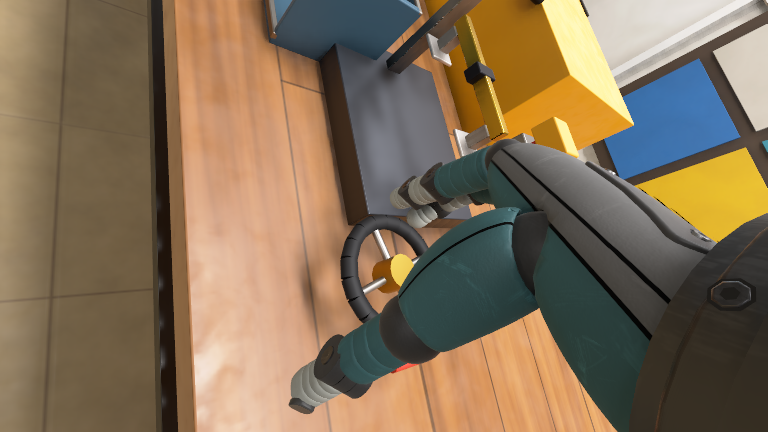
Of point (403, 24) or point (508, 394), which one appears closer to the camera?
point (403, 24)

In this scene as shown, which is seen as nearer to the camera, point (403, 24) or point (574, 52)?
point (403, 24)

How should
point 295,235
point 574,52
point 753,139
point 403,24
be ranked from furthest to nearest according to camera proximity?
point 753,139 → point 574,52 → point 403,24 → point 295,235

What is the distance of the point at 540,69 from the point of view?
22.49 inches

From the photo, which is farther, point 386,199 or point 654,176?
point 654,176

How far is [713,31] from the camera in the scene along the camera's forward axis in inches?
80.98

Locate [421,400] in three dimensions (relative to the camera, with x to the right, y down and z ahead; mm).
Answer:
(42, 207, 401)

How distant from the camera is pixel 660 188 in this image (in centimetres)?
212.9

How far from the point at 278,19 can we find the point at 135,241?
791mm

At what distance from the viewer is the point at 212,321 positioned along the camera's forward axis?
290mm

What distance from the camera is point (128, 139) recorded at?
1.02 metres

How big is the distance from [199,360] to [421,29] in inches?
17.39

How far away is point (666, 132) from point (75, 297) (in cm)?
279.8

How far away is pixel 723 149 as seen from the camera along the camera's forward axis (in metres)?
1.95

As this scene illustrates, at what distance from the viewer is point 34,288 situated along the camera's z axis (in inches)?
31.18

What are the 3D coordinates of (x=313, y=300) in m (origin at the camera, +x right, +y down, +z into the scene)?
(-0.070, 0.084, 0.355)

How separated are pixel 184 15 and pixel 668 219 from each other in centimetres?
44.9

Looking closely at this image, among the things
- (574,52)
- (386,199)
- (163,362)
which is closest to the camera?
(386,199)

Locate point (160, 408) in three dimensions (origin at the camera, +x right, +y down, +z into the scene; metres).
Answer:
(-0.410, 0.353, 0.656)

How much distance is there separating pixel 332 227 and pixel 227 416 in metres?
0.20

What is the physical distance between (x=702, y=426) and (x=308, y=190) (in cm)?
38.2

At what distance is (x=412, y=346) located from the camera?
3.51 inches

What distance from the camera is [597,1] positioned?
256.9 centimetres
